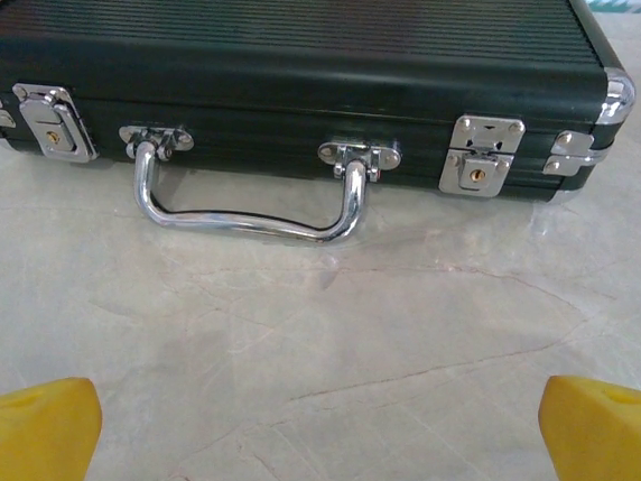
**Question:** Is the point at (x=225, y=36) nearer the camera than the point at (x=68, y=366) is? True or false?
**Answer:** False.

**Question:** Is the gap between the camera and the point at (x=529, y=203) smaller than 10 cm? True or false?
**Answer:** False.

**Question:** Give the depth of the point at (x=407, y=204) relative to the camera.
**Answer:** 21.3 cm.

**Question:** Tell me the distance from the viewpoint to the point at (x=28, y=195).
**Answer:** 22.0 cm.

**Question:** Are the camera and the point at (x=18, y=214) separated by more than 9.4 cm? True or false?
**Answer:** True.

**Question:** What's the distance to the point at (x=574, y=220) from the camera position?
**Answer:** 20.6 cm.

